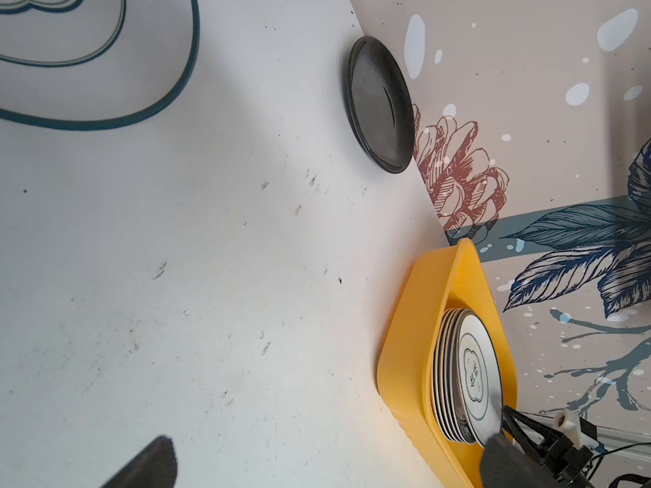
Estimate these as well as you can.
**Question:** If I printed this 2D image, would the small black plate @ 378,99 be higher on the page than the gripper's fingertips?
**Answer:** Yes

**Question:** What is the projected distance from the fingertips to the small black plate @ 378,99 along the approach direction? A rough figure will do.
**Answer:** About 15 inches

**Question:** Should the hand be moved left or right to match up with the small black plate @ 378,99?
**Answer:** Right

